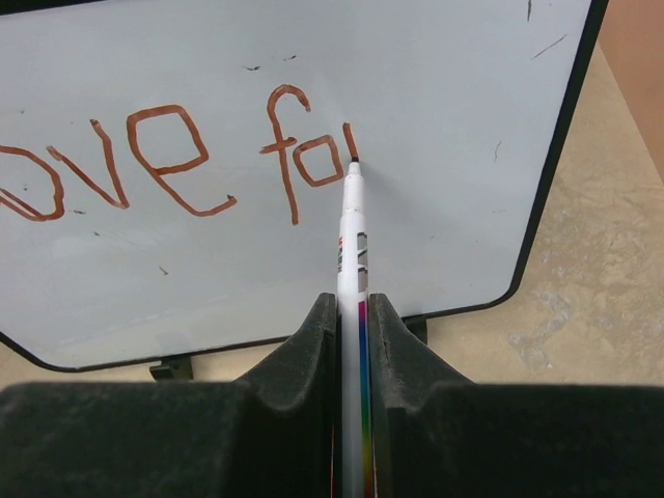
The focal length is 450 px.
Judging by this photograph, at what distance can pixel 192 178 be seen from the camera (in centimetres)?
18.6

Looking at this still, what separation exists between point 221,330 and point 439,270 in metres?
0.133

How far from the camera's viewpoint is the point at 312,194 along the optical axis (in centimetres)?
19.7

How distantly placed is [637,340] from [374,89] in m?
0.277

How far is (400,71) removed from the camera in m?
0.157

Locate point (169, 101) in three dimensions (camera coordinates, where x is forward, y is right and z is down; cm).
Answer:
(16.0, -5.6, -5.1)

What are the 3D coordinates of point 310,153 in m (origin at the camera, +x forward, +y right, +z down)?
(0.180, -0.008, -0.038)

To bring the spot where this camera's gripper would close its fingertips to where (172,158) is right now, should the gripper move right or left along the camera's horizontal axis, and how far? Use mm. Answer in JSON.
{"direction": "left", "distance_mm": 69}

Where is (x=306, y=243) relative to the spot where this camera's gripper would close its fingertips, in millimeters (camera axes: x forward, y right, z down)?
(70, -19, -21)

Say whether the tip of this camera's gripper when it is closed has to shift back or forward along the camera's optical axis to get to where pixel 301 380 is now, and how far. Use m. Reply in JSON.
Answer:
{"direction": "back", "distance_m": 0.071}

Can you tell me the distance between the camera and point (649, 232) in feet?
1.021

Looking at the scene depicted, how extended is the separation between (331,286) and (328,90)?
4.51 inches

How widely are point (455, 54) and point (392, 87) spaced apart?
0.080 feet

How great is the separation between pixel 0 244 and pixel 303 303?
144 millimetres

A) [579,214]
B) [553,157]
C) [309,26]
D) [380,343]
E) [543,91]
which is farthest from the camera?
[579,214]

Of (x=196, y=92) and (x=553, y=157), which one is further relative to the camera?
(x=553, y=157)

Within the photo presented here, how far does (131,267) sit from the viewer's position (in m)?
0.225

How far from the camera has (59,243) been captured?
0.209 meters

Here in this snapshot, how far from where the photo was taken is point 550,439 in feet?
0.099

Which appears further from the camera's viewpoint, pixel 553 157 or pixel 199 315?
pixel 199 315

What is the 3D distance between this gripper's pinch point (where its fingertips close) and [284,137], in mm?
70

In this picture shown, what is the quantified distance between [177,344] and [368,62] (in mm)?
206

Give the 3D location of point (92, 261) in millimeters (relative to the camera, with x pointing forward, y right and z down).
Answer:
(220, -114, 6)

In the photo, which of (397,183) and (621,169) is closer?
(397,183)

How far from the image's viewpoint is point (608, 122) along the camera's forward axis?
31.9cm

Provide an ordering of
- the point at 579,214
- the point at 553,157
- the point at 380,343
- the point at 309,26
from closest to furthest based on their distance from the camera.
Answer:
1. the point at 380,343
2. the point at 309,26
3. the point at 553,157
4. the point at 579,214

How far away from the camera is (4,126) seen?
163mm
